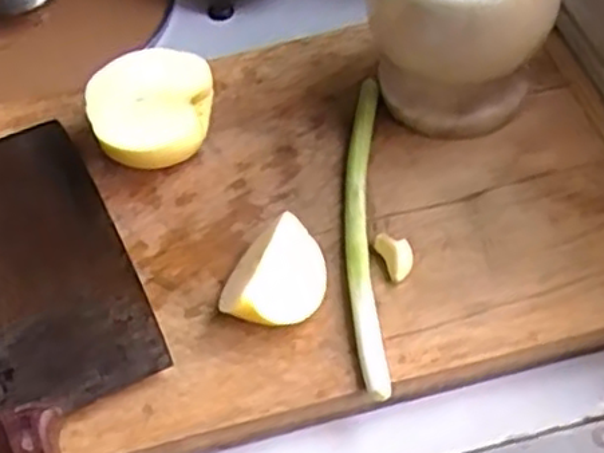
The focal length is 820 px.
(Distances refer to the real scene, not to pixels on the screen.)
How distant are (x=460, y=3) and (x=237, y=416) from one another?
255 millimetres

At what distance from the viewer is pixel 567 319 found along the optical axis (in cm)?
46.2

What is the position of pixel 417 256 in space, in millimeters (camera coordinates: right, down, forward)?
(69, 18, 495)

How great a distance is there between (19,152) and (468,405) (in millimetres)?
343

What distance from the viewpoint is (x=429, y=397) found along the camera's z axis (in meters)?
0.477

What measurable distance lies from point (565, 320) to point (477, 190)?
4.08 inches

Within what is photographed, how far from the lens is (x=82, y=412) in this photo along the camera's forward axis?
442 mm

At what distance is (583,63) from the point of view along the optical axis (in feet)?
1.911

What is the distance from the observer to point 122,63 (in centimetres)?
53.2

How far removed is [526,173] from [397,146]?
8.5 centimetres

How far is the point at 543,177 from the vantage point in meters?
0.525

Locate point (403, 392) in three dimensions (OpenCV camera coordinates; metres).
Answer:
(0.057, 0.092, 0.460)

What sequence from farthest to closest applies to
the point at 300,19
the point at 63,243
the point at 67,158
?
1. the point at 300,19
2. the point at 67,158
3. the point at 63,243

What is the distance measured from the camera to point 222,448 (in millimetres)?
458

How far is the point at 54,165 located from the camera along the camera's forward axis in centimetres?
55.1

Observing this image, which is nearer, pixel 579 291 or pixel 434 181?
pixel 579 291

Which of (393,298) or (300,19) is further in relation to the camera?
(300,19)

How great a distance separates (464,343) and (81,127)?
0.301m

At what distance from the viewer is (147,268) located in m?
0.503

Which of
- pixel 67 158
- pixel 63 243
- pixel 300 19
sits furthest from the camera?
pixel 300 19

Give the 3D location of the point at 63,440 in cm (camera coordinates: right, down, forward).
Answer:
(-12.7, 11.4, 43.6)

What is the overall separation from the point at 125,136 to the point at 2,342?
0.142 m

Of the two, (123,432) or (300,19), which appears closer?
(123,432)
